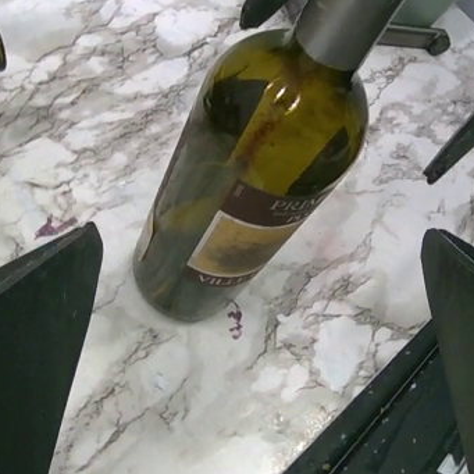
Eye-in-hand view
[request] How big is the sideways gap from the hand to the olive-green bottle at x=273, y=134, and which way? A rough figure will do.
[reply] 2 millimeters to the right
[request] Determine if the end effector, advanced 90 millimeters along its pointing direction, would still be short of the olive-green bottle at x=273, y=134. (Y/N)
[reply] N
